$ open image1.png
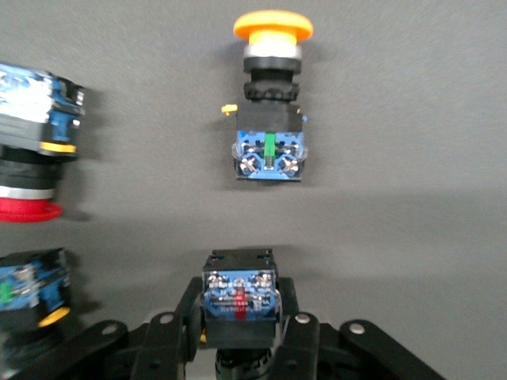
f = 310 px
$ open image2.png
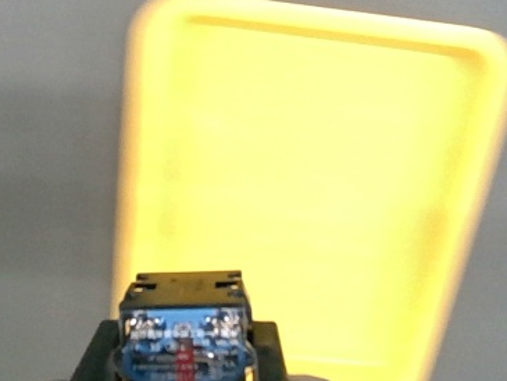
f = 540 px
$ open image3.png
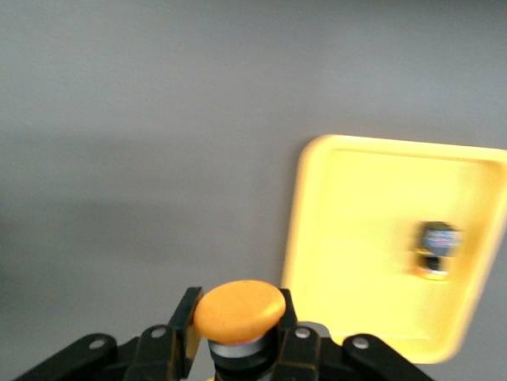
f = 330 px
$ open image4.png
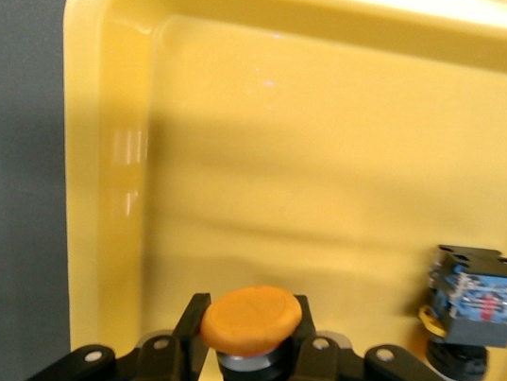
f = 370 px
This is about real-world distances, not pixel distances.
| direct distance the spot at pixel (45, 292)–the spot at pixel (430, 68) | 9.3 inches |
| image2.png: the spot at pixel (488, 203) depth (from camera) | 18.1 inches |
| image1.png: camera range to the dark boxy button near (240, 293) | 5.6 inches |
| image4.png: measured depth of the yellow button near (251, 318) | 5.0 inches |
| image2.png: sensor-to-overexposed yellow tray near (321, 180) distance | 17.2 inches |
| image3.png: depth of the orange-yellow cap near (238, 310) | 5.0 inches |
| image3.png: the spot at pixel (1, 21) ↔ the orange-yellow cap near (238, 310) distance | 16.6 inches |
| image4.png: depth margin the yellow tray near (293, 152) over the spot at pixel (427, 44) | 1.0 inches |
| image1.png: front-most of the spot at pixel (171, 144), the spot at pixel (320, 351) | The spot at pixel (320, 351) |
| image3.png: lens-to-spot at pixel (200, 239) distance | 17.7 inches |
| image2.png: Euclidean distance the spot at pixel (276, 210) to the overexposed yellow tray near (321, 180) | 1.8 inches |
